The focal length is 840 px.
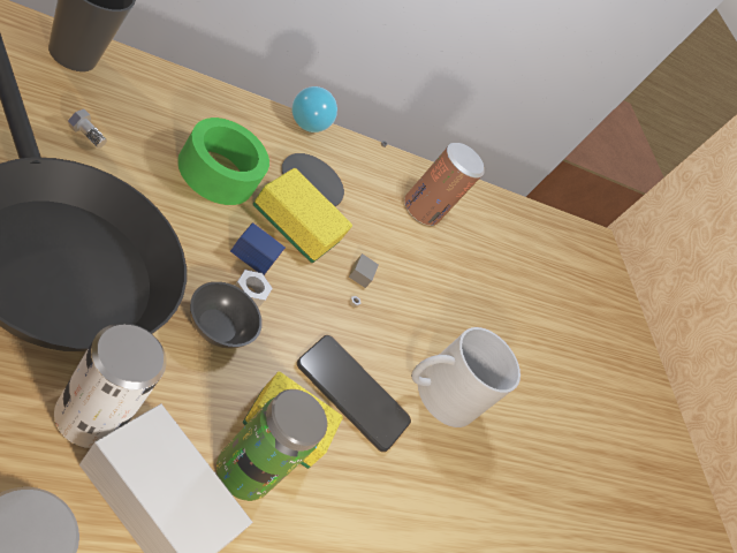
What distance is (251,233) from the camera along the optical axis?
1019 millimetres

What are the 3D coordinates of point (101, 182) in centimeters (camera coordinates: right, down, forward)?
(-29.7, -10.5, 93.6)

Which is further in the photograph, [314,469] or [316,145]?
[316,145]

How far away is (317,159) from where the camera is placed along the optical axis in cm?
122.4

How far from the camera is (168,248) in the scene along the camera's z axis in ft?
3.064

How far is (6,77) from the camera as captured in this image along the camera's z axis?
0.914 m

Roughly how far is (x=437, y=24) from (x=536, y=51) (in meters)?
0.204

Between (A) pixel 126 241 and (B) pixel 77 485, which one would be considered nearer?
(B) pixel 77 485

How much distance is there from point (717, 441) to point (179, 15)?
1.106 m

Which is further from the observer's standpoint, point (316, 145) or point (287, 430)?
point (316, 145)

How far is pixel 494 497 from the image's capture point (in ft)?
3.357

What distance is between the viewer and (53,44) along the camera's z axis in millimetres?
1049

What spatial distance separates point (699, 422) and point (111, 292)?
92.0cm

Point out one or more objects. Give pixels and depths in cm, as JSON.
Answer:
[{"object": "block", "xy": [363, 271], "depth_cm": 111.2}, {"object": "bolt", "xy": [86, 127], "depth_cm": 99.7}, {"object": "box", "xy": [164, 487], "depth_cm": 74.8}]

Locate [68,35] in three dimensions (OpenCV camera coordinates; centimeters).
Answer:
(-36.6, -29.4, 102.5)

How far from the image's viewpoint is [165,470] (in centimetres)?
75.9

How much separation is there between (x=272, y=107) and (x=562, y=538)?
72.0cm

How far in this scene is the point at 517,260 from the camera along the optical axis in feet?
4.445
